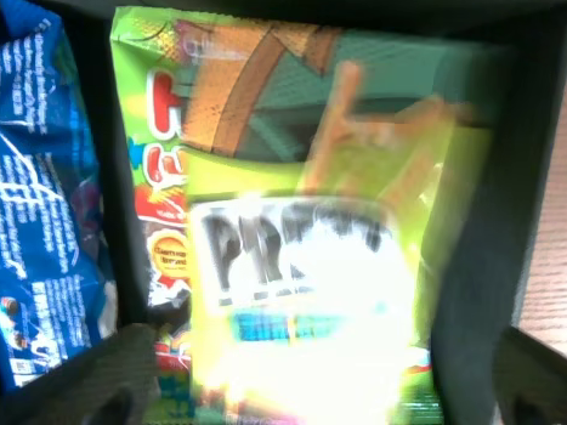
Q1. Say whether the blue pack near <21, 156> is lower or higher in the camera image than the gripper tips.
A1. Higher.

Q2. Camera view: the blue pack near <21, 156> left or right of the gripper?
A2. Left.

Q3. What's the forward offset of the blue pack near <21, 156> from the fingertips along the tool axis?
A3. 4.7 cm.

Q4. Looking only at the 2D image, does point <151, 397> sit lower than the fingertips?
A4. Yes.

